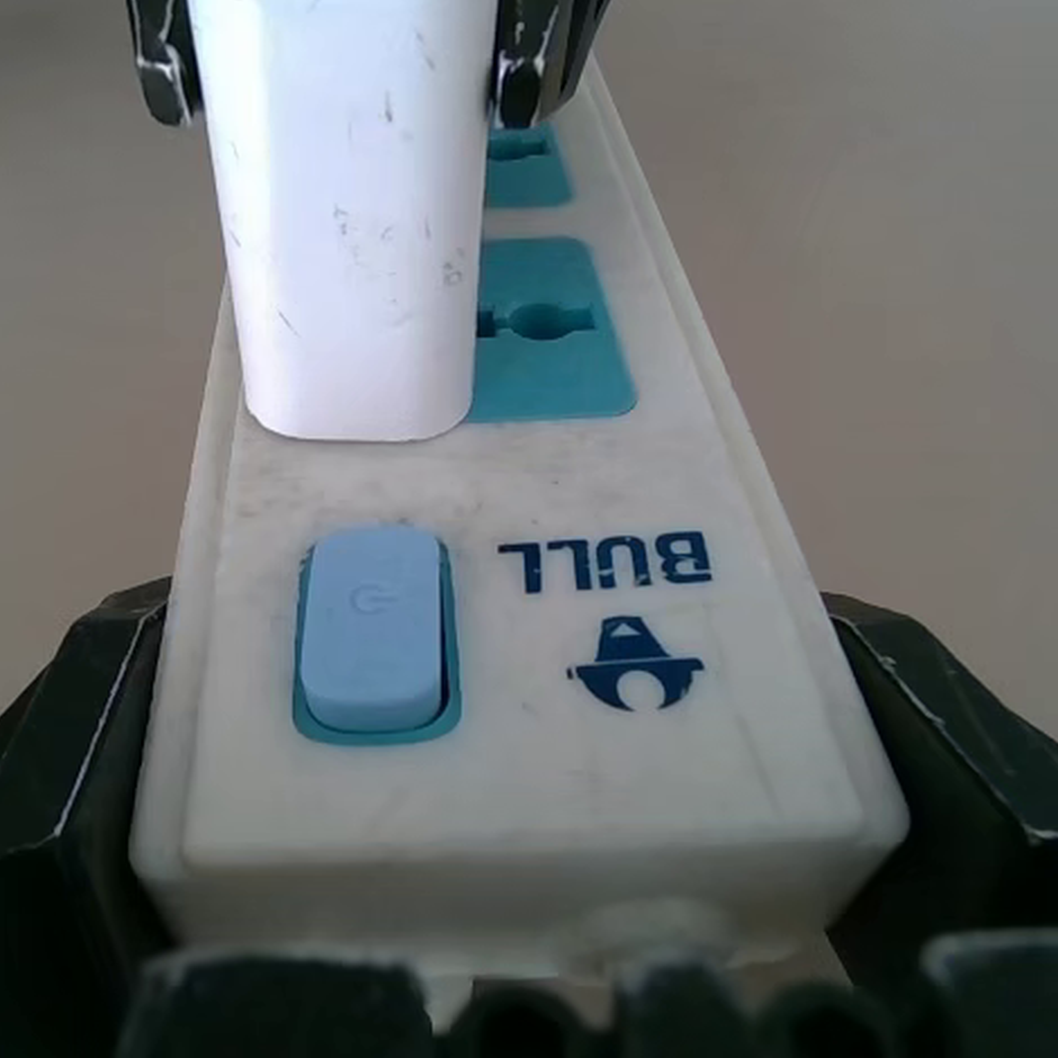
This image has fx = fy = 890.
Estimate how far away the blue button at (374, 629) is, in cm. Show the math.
Physical size: about 1.0 cm
Edges: (305, 629), (440, 629)
Size in the image = 440 - 305 = 135 px
Depth = focal length * physical size / size in the image = 890 * 1.0 / 135 = 6.6 cm
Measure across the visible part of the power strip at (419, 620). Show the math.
Physical size: about 5.8 cm
Edges: (149, 733), (766, 475)
Size in the image = sqrt((766 - 149)^2 + (733 - 475)^2) = 669 px
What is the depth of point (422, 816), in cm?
6.2
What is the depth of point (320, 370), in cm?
8.0
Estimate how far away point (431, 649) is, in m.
0.067
